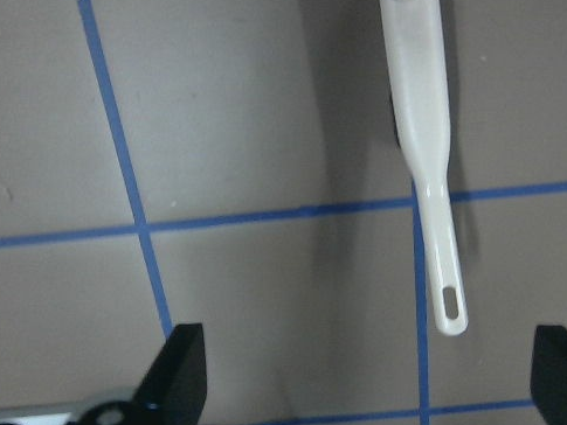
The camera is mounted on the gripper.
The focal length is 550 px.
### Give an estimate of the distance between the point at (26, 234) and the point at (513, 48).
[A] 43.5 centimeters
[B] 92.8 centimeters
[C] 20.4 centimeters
A

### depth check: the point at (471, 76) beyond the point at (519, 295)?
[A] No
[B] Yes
A

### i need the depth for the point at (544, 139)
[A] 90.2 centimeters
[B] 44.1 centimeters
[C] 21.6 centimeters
B

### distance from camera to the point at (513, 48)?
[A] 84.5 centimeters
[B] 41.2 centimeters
B

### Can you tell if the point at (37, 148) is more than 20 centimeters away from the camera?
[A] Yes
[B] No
A

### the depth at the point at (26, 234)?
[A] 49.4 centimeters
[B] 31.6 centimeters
A

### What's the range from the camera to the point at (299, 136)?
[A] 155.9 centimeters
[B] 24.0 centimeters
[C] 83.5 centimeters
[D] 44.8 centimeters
D

